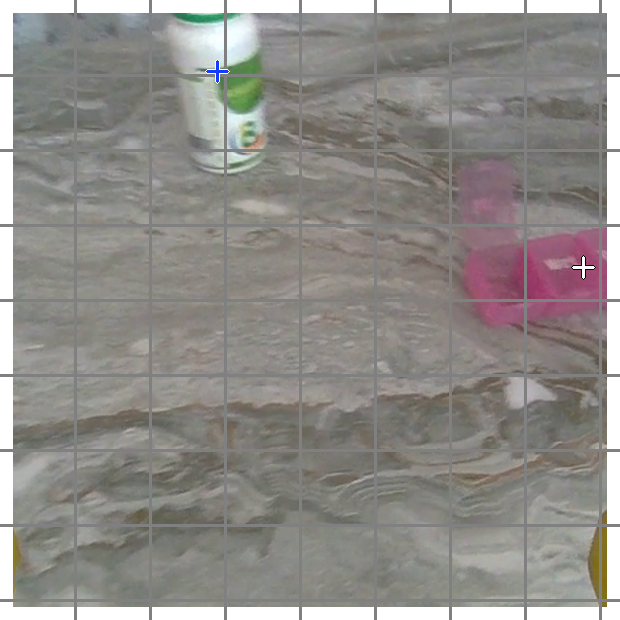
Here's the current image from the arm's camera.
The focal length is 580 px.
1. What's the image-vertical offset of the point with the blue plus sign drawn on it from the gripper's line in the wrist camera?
6.2 cm up relative to the gripper axis.
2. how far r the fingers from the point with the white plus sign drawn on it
The gap is 23.5 cm.
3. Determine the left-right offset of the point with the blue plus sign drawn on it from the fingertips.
4.6 cm left or so.
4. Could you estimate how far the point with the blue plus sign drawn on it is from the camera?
30.8 cm, roughly.
